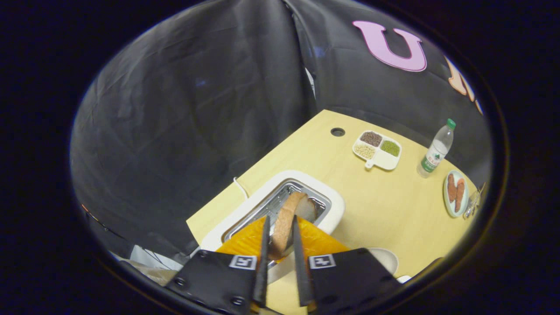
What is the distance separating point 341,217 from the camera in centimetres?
14.4

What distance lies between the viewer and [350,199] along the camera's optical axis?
315mm

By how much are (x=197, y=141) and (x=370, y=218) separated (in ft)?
2.157

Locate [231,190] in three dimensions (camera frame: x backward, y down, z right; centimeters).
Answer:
(-39.5, 9.2, -15.4)

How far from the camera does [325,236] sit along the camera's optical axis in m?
0.093

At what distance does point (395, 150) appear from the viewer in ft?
1.199

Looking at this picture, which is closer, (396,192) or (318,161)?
(396,192)

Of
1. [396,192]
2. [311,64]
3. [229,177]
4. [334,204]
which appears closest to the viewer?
[334,204]

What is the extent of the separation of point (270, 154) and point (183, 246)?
110.2 cm

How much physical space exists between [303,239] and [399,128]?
2.291 feet

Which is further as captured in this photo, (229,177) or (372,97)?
(229,177)

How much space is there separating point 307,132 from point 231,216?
44.3cm

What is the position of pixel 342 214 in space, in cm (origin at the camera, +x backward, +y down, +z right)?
(-14.6, 6.7, 6.8)

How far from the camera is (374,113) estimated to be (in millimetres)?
534

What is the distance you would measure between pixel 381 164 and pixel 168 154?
0.754m

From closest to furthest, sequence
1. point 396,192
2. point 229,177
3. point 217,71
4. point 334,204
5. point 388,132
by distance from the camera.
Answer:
point 334,204
point 396,192
point 217,71
point 388,132
point 229,177

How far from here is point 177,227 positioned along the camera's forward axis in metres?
0.618

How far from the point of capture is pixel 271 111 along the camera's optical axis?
25.82 inches

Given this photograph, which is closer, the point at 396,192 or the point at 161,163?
the point at 396,192

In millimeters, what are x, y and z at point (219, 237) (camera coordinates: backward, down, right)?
(-145, 109, -82)

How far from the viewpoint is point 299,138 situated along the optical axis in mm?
509

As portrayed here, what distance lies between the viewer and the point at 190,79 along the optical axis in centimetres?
34.5

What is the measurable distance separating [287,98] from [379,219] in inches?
26.00
